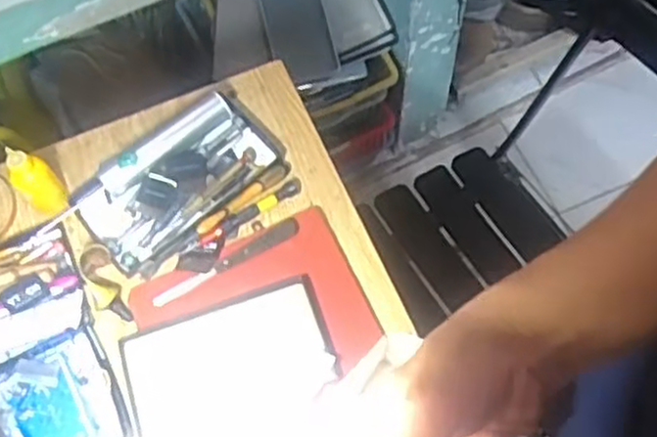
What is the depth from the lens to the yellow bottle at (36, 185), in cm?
68.5
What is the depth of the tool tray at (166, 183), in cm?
72.1
